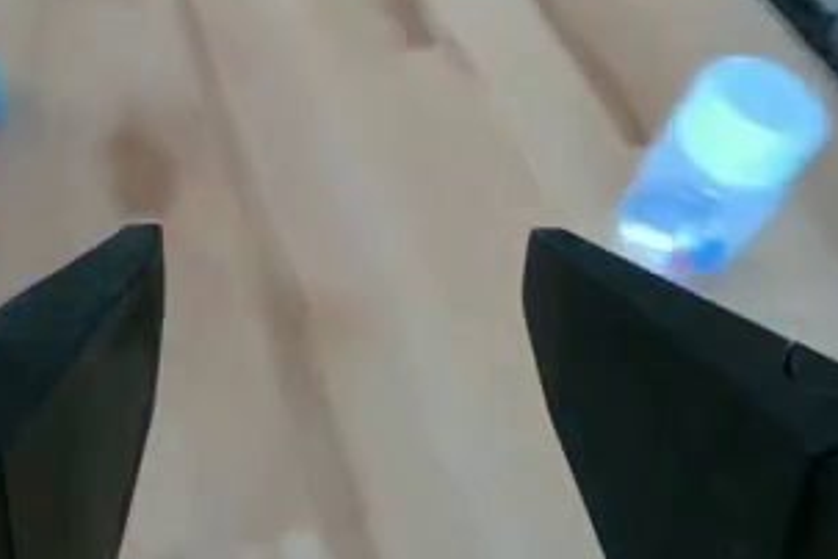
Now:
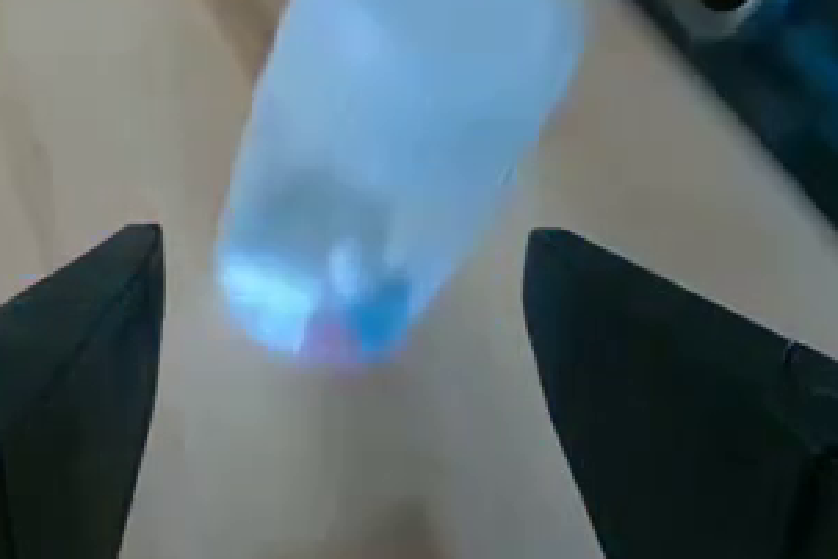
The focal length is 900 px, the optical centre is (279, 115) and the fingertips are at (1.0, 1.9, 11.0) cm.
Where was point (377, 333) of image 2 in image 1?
[706, 265]
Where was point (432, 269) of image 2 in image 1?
[736, 238]
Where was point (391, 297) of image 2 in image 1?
[713, 249]
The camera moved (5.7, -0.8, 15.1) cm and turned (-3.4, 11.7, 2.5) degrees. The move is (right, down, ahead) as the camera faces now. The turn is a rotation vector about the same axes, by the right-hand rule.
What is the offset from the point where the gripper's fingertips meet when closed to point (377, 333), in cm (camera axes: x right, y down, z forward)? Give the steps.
Match in image 1: (706, 265)
Lens distortion: small
Without the rotation = (706, 265) rotated by (3.4, -11.7, -2.5) degrees = (500, 188)
Disparity in y = 188 - 333 = -145 px
Pixels from centre = 188 - 115 = 73 px
Depth = (focal length * move down - pixels from centre * move ahead) / disparity = (900 * (-0.8) - 73 * 15.1) / (-145) = (-720 - 1102.3) / (-145) = -1822.3 / (-145) = 12.6 cm
Right of the camera = (x - centre x) * depth / focal length = (377 - 279) * 12.6 / 900 = 1.4 cm
Down from the camera = (y - centre y) * depth / focal length = (333 - 115) * 12.6 / 900 = 3.1 cm
Offset = (right, down, depth) - fingertips = (1.4, 3.1, 12.6) - (1.0, 1.9, 11.0) = (0.4, 1.2, 1.6) cm
Is that point where the fingertips would close? maybe
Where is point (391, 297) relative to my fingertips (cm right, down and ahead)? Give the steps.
Match in image 1: (713, 249)
Lens distortion: small
Without the rotation = (713, 249) rotated by (3.4, -11.7, -2.5) degrees = (506, 173)
Disparity in y = 173 - 297 = -124 px
Pixels from centre = 173 - 115 = 58 px
Depth = (focal length * move down - pixels from centre * move ahead) / disparity = (900 * (-0.8) - 58 * 15.1) / (-124) = (-720 - 875.8) / (-124) = -1595.8 / (-124) = 12.9 cm
Right of the camera = (x - centre x) * depth / focal length = (391 - 279) * 12.9 / 900 = 1.6 cm
Down from the camera = (y - centre y) * depth / focal length = (297 - 115) * 12.9 / 900 = 2.6 cm
Offset = (right, down, depth) - fingertips = (1.6, 2.6, 12.9) - (1.0, 1.9, 11.0) = (0.6, 0.7, 1.9) cm
Is that point where the fingertips would close? no
